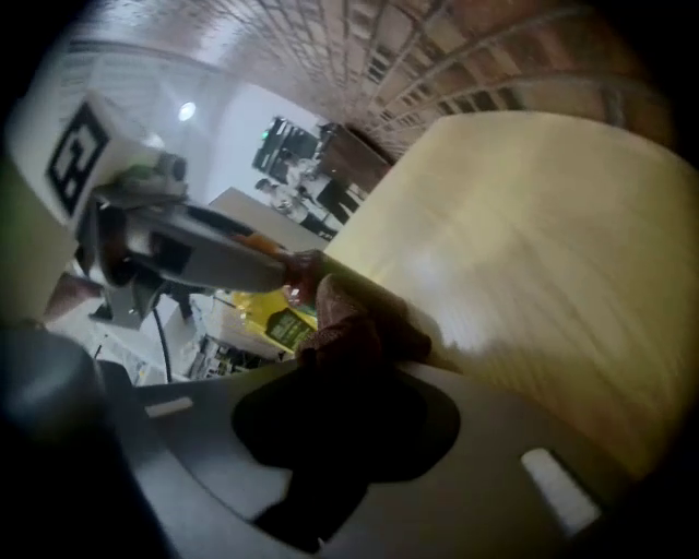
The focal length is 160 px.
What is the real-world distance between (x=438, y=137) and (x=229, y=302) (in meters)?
2.489

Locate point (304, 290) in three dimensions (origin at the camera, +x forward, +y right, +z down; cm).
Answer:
(12.3, -3.5, 1.4)

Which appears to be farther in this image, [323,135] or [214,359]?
[214,359]

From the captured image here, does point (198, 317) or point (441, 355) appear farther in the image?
point (198, 317)

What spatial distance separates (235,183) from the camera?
4197mm

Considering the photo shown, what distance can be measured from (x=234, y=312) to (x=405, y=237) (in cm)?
257.6

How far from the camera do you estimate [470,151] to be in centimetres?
17.0

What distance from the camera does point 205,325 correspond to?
7.938 feet

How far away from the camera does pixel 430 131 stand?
299mm

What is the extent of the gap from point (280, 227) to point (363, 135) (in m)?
1.408

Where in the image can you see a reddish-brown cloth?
[355,318]

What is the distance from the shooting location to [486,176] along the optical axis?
0.137m

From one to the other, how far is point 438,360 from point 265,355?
377.8 cm

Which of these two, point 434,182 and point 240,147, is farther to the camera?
point 240,147

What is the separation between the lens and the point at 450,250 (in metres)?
0.148

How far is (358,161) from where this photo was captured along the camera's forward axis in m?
1.510

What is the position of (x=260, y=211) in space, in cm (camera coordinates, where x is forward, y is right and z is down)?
(177.3, -107.8, -74.1)

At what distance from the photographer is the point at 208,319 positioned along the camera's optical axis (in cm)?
223.7
